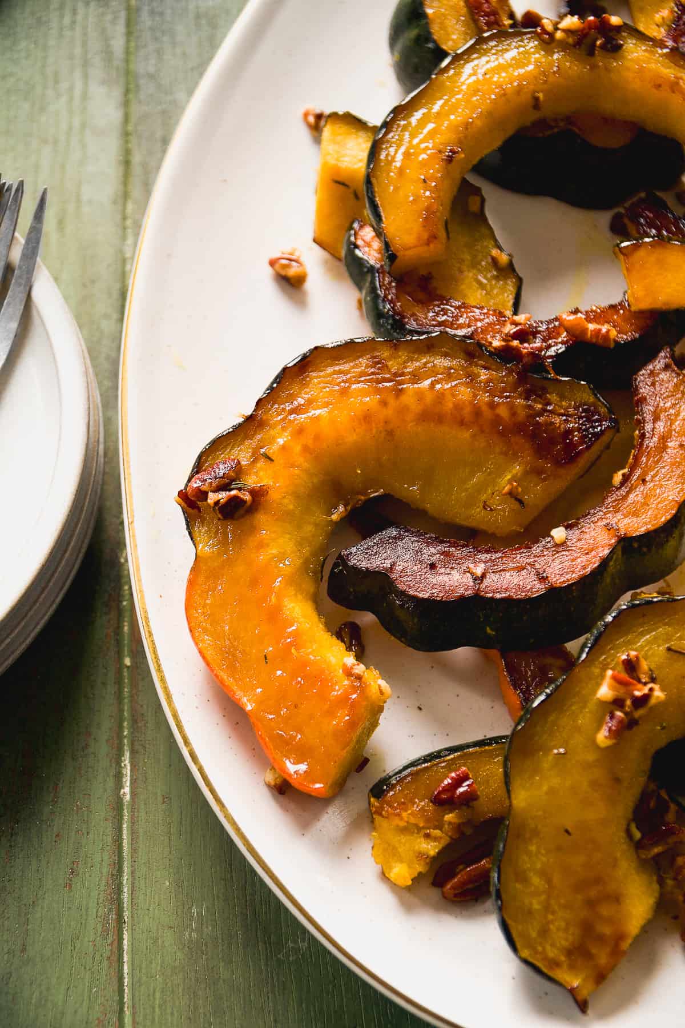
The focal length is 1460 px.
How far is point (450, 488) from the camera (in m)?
0.316
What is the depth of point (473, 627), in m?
0.301
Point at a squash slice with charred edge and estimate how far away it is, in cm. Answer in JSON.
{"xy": [335, 467], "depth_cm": 31.3}
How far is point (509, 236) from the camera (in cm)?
36.2
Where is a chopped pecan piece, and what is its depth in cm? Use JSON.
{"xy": [631, 691], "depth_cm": 28.3}
